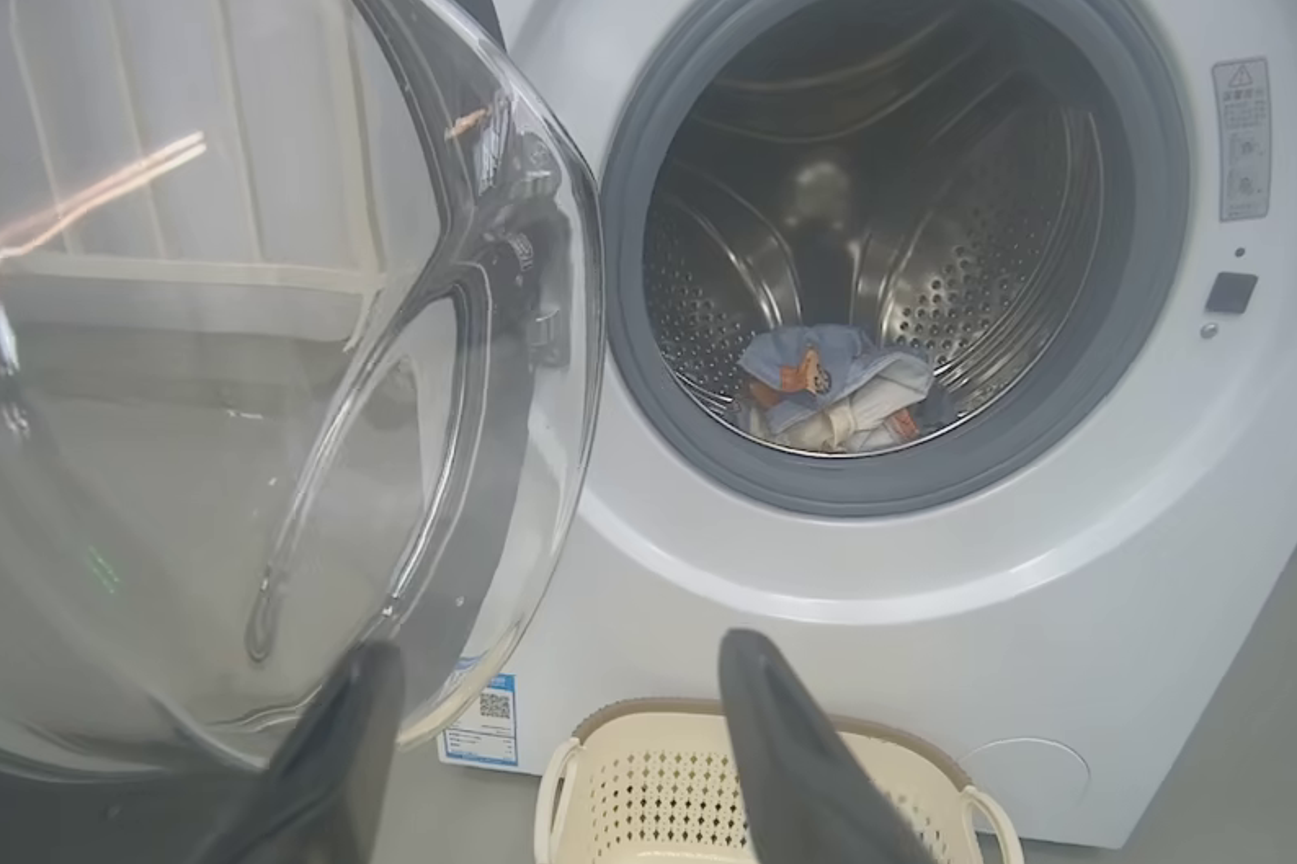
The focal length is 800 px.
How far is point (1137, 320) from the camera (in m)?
0.442
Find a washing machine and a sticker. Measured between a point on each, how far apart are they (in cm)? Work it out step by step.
Washing machine: pixel (1109, 167), depth ≈ 42.5 cm
Sticker: pixel (1240, 77), depth ≈ 37.9 cm
Offset in the image plane ≈ 4.8 cm
Depth offset = 42.5 - 37.9 = 4.6 cm
Distance = √(offset in the image plane² + depth offset²) = √(4.8² + 4.6²) = 6.6 cm
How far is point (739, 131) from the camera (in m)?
0.689
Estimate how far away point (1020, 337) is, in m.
0.508
